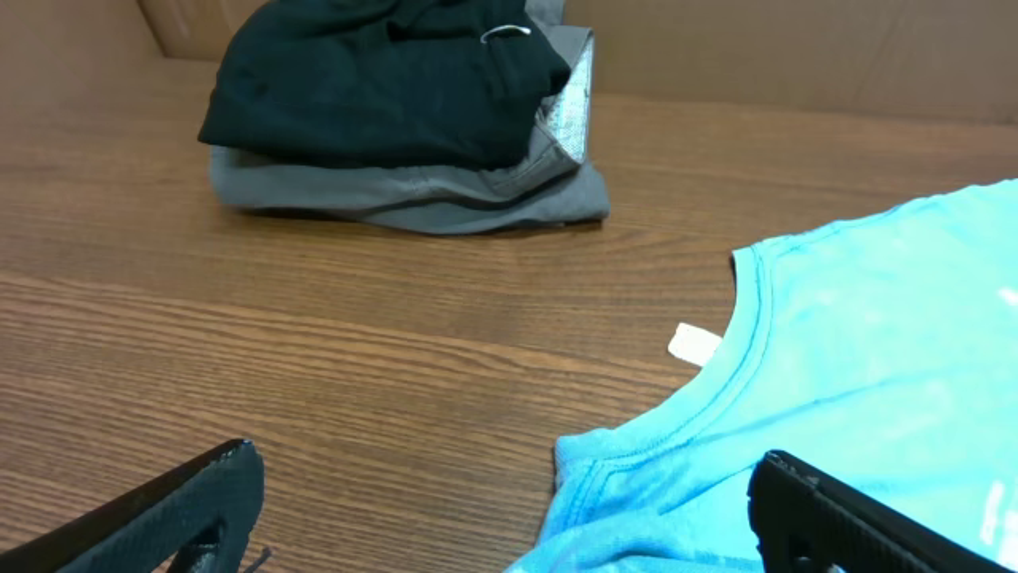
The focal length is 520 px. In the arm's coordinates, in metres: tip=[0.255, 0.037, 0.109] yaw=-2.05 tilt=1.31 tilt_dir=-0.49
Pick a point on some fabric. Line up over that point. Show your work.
Fabric: pixel (361, 81)
Going straight down, the gripper lands: below the picture
Gap right in the picture ≈ -0.092 m
Gap up in the picture ≈ 0.280 m
Picture right, in the arm's axes = (cos(yaw), sin(yaw)) = (cos(-2.05), sin(-2.05)) = (-0.461, -0.887)
Picture up, in the arm's axes = (-sin(yaw), cos(yaw)) = (0.887, -0.461)
Move = gap right · picture right + gap up · picture up = -0.092 · (-0.461, -0.887) + 0.280 · (0.887, -0.461) = (0.291, -0.047) m
New position = tip + move = (0.255, 0.037) + (0.291, -0.047) = (0.546, -0.010) m
Distance to move = √(0.291² + (-0.047)²) = 0.295 m
Lined up before moving (within 0.02 m)? 0.295 ≥ 0.02, so no
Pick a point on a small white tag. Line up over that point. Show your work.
Small white tag: pixel (694, 343)
Going straight down, the gripper lands: below the picture
Gap right in the picture ≈ 0.104 m
Gap up in the picture ≈ 0.143 m
Picture right, in the arm's axes = (cos(yaw), sin(yaw)) = (cos(-2.05), sin(-2.05)) = (-0.461, -0.887)
Picture up, in the arm's axes = (-sin(yaw), cos(yaw)) = (0.887, -0.461)
Move = gap right · picture right + gap up · picture up = 0.104 · (-0.461, -0.887) + 0.143 · (0.887, -0.461) = (0.079, -0.158) m
New position = tip + move = (0.255, 0.037) + (0.079, -0.158) = (0.334, -0.121) m
Distance to move = √(0.079² + (-0.158)²) = 0.177 m
Lined up before moving (within 0.02 m)? 0.177 ≥ 0.02, so no
